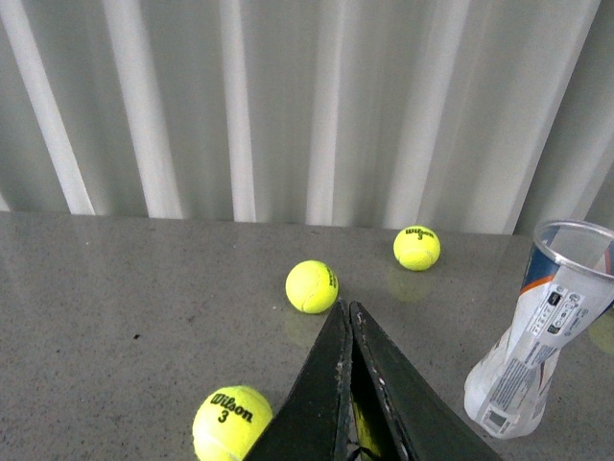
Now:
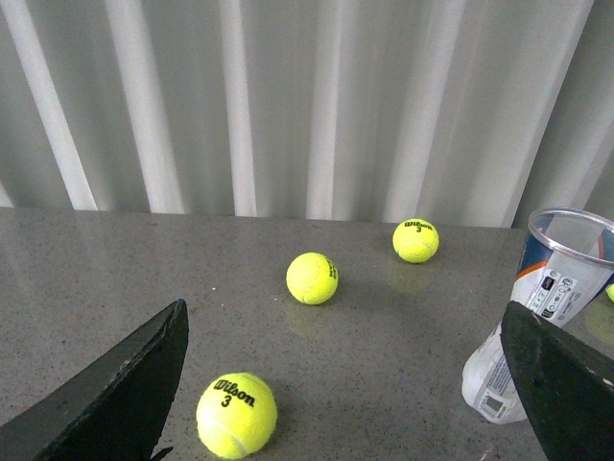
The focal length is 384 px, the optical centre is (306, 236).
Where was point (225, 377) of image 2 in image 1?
[223, 391]
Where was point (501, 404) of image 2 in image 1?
[504, 420]
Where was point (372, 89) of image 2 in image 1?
[373, 95]
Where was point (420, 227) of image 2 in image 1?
[422, 234]
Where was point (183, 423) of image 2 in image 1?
[179, 436]
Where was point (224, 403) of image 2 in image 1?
[220, 419]
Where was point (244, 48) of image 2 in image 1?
[244, 52]
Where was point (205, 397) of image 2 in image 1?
[202, 411]
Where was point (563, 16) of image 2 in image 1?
[567, 22]
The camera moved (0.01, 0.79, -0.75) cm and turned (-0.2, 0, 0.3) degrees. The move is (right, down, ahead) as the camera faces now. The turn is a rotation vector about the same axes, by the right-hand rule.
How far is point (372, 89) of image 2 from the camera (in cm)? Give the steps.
In image 1: (373, 95)
Lens distortion: small
Without the rotation = (373, 95) rotated by (0.2, 0, -0.3) degrees = (372, 93)
Disparity in y = 93 - 89 = 4 px, too small to triangulate
Estimated depth: about 60.6 cm
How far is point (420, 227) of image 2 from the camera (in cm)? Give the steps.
In image 1: (422, 234)
Lens distortion: small
Without the rotation = (422, 234) rotated by (0.2, 0, -0.3) degrees = (422, 232)
Disparity in y = 232 - 227 = 5 px, too small to triangulate
Estimated depth: about 58.4 cm
